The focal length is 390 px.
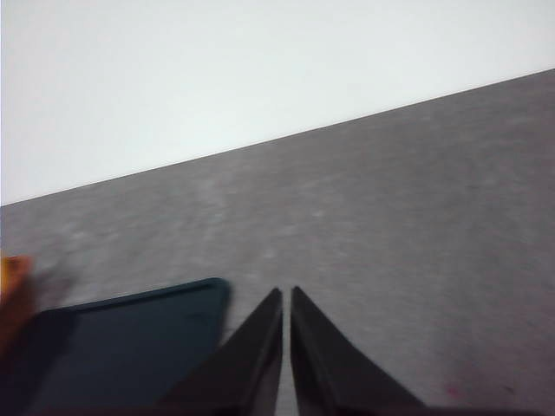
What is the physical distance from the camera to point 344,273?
0.408m

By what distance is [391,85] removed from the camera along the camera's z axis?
689mm

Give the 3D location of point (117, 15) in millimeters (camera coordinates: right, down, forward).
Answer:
(-274, -315, 645)

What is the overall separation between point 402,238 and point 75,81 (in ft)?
2.084

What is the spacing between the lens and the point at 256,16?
63.6cm

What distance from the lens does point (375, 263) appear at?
0.407m

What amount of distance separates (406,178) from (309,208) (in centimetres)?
13.5

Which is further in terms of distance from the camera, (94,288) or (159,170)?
(159,170)

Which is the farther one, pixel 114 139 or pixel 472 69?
pixel 114 139

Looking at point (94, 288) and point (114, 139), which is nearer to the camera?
point (94, 288)

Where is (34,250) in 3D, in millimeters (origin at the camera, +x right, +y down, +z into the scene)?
(-417, 72, 655)

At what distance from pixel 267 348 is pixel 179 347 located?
0.332m

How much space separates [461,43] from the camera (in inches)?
25.47

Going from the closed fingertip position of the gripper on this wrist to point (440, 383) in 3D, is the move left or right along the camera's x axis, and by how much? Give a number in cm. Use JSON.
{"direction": "right", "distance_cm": 11.4}

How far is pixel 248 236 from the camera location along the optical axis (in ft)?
1.682

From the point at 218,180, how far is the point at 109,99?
10.41 inches

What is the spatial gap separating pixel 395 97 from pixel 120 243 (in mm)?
523

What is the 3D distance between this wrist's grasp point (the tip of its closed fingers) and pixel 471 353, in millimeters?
242

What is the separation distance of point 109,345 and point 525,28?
2.462 ft

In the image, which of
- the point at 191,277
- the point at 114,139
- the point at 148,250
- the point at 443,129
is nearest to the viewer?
the point at 191,277

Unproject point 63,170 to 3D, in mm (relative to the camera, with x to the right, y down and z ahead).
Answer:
(-457, -76, 815)

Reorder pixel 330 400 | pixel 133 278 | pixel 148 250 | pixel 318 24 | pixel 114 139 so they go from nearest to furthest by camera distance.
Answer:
pixel 330 400, pixel 133 278, pixel 148 250, pixel 318 24, pixel 114 139

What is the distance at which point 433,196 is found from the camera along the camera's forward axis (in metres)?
0.473

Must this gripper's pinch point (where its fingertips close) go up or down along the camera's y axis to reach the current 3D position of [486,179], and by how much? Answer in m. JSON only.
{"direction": "up", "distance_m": 0.062}

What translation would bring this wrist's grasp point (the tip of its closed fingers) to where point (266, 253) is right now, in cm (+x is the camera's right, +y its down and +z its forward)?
(-2.2, 2.7, 34.9)

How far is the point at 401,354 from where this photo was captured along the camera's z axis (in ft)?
1.039

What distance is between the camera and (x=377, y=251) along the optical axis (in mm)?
421
